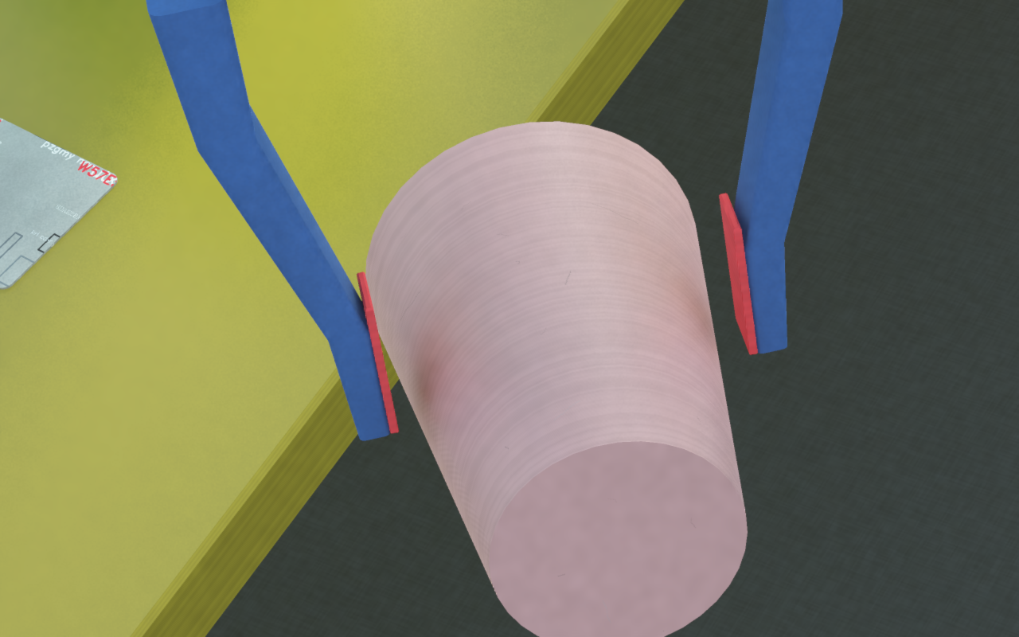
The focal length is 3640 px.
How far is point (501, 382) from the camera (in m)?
0.71
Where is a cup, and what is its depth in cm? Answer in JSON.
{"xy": [566, 375], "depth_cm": 70.1}
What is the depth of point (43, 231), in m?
1.12
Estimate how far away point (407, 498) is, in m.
1.90
